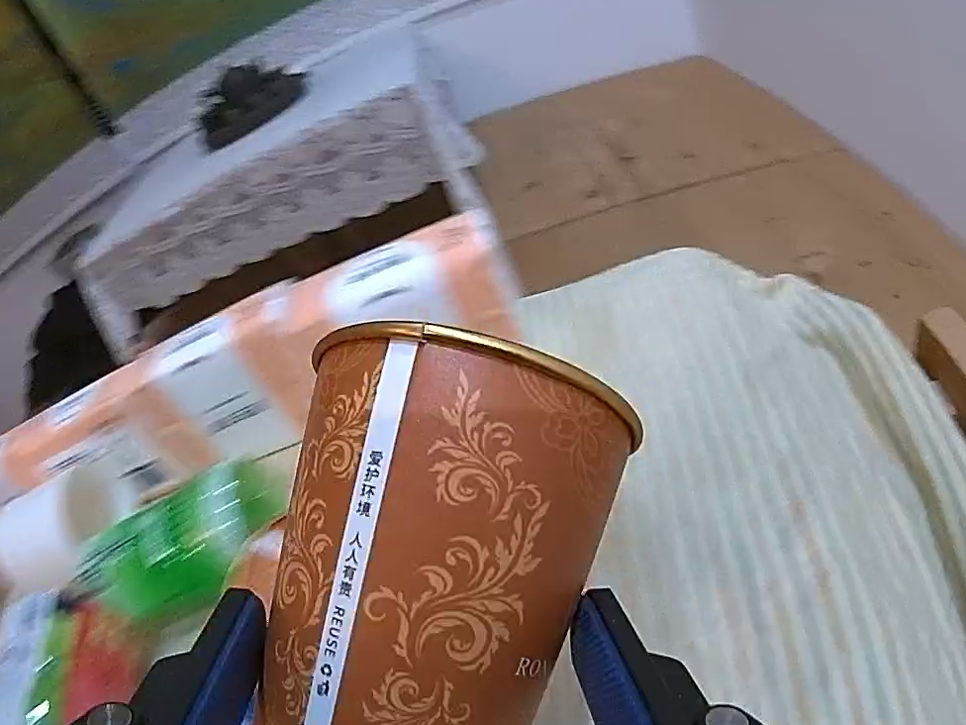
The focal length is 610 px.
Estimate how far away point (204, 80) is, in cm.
137.1
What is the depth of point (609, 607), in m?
0.102
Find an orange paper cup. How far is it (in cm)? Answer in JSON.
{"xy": [443, 576], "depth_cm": 9.3}
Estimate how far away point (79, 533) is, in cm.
32.9
